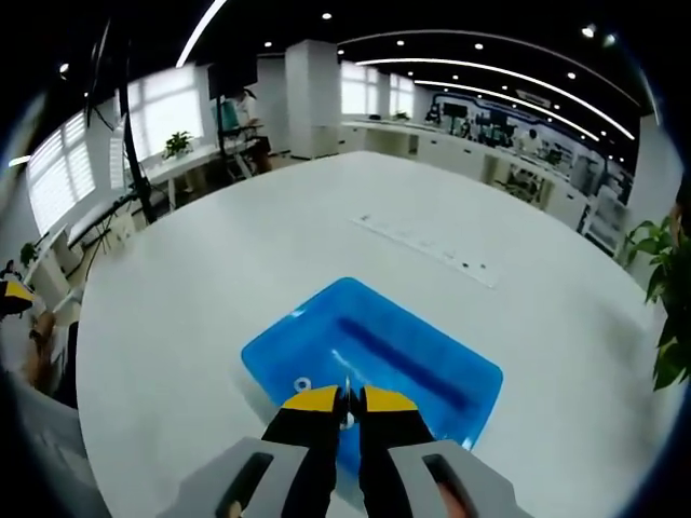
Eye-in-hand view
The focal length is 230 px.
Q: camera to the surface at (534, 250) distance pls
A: 357 mm
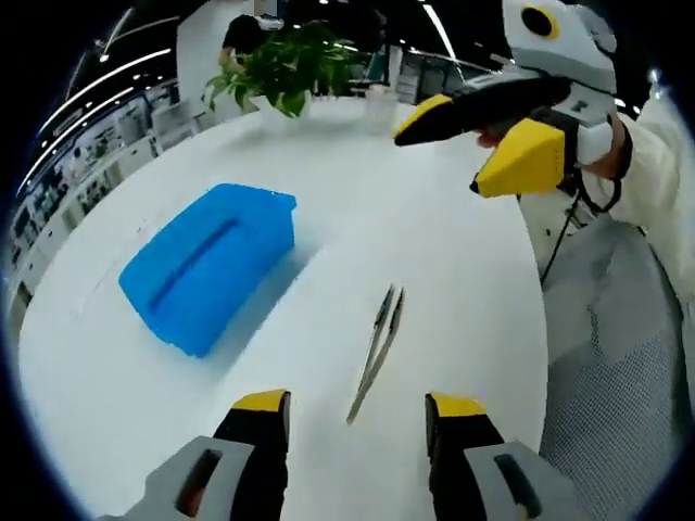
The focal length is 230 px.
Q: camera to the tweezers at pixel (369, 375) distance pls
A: 157 mm
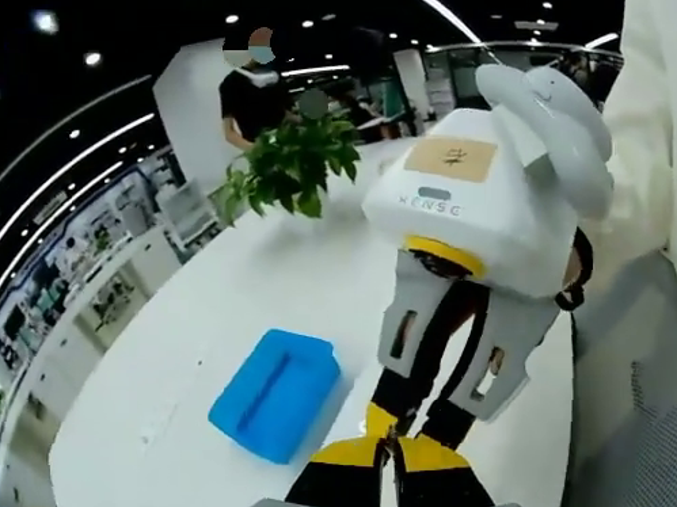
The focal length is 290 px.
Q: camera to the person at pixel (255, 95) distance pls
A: 1331 mm
